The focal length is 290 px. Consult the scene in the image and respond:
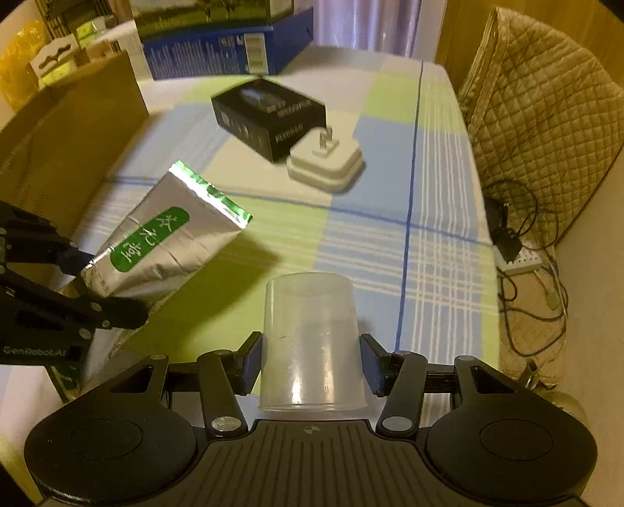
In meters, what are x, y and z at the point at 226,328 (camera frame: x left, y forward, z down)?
(0.064, 0.212, 0.044)

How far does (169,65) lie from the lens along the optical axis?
1.323ft

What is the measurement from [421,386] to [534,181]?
699 millimetres

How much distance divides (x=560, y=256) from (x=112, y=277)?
92.4cm

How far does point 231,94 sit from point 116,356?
309 millimetres

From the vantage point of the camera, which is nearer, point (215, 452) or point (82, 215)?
point (215, 452)

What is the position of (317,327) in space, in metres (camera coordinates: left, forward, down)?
(-0.003, 0.131, 0.026)

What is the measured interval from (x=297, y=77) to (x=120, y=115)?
28.0cm

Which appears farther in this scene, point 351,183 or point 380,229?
point 351,183

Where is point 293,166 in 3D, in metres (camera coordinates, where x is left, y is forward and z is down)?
(0.016, 0.272, -0.101)

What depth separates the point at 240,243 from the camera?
24.9cm

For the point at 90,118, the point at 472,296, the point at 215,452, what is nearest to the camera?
the point at 215,452

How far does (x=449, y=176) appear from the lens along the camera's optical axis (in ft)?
0.94

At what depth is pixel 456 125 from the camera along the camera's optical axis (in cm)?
33.9

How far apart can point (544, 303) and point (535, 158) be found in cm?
34.4

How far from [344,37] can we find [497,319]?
142.4 centimetres

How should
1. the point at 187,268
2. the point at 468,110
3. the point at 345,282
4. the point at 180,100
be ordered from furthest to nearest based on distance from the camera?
the point at 468,110 → the point at 180,100 → the point at 187,268 → the point at 345,282

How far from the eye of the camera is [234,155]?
1.003 feet

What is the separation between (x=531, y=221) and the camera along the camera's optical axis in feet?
1.90

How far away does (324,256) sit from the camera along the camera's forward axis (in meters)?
0.24

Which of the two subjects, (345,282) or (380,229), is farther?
(380,229)

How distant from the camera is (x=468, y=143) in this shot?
32.0cm

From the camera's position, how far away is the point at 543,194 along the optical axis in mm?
519
